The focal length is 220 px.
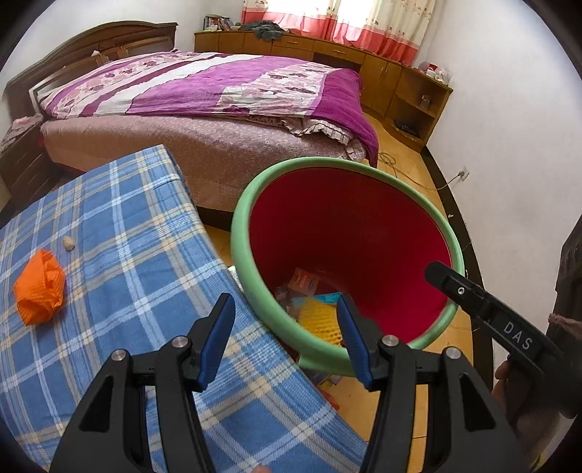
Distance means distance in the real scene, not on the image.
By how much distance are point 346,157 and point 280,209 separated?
368 mm

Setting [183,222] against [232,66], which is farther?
[232,66]

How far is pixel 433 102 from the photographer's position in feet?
5.162

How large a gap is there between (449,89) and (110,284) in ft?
7.997

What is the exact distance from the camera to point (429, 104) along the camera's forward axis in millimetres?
1645

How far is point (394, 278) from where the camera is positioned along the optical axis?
0.306m

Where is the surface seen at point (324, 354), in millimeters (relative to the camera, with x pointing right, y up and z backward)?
(26, -81, -143)

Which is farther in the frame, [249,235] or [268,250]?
[268,250]

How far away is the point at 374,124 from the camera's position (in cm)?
210.7

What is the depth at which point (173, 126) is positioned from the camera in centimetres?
56.6

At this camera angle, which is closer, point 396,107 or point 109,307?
point 109,307

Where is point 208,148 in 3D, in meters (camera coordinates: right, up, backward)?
(-0.228, 0.260, -0.569)

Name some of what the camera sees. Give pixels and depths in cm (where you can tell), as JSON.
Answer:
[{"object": "yellow foam net", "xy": [320, 317]}, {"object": "small pale scrap", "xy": [68, 243]}, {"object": "crumpled orange foam net", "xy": [39, 288]}, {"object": "small orange box", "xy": [304, 281], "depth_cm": 39.4}, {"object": "red bin", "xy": [349, 233], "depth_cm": 34.9}, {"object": "blue plaid tablecloth", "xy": [120, 255], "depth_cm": 17.6}]

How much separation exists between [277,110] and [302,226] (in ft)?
1.310

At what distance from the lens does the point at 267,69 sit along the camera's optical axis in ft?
3.207

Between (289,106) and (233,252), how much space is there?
52.1 cm

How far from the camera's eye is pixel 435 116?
61.13 inches

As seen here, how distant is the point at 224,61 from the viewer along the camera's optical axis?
3.926 feet
